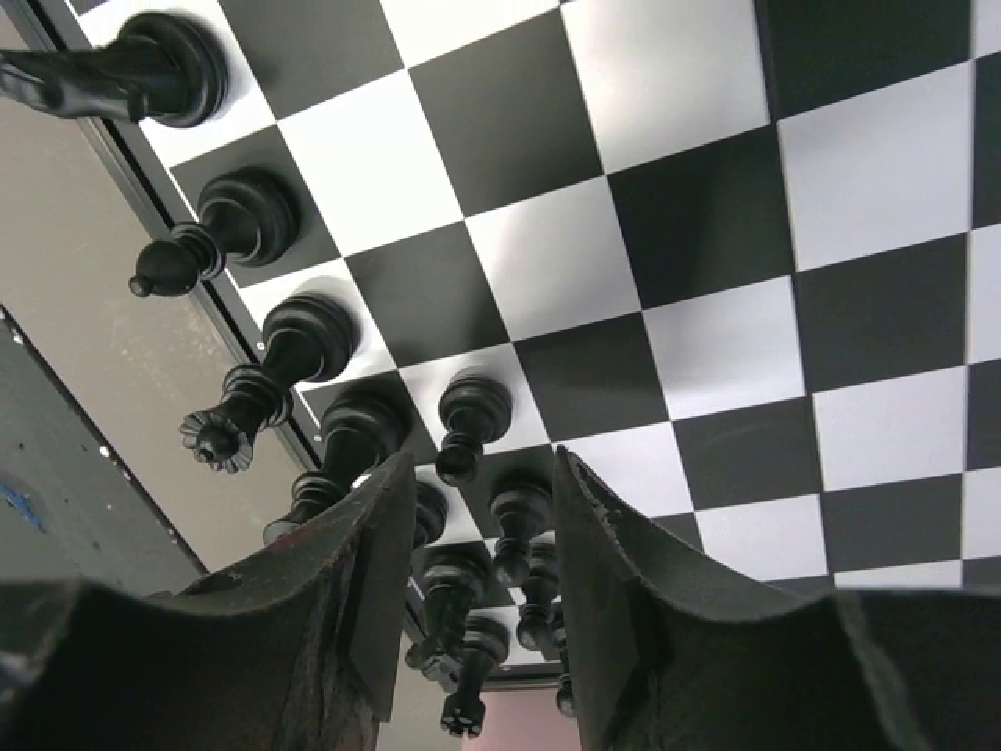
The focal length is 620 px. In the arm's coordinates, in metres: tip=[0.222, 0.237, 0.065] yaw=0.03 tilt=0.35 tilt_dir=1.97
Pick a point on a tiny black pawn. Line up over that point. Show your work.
Tiny black pawn: at (474, 407)
Going straight down, the gripper lands at: (497, 409)
Offset right in the picture ~ -0.007 m
Offset up in the picture ~ 0.000 m
Picture right, in the arm's axes = (cos(yaw), sin(yaw)) = (cos(0.03), sin(0.03)) = (1.000, 0.030)
Picture up, in the arm's axes = (-sin(yaw), cos(yaw)) = (-0.030, 1.000)
Move = offset right * picture right + offset up * picture up = -0.007 * (1.000, 0.030) + 0.000 * (-0.030, 1.000) = (-0.007, 0.000) m
Target = tip + move = (0.222, 0.237) + (-0.007, 0.000) = (0.215, 0.237) m
Distance to move = sqrt((-0.007)**2 + 0.000**2) = 0.007 m
Lined up before the move (within 0.02 m)? 0.007 < 0.02, so yes
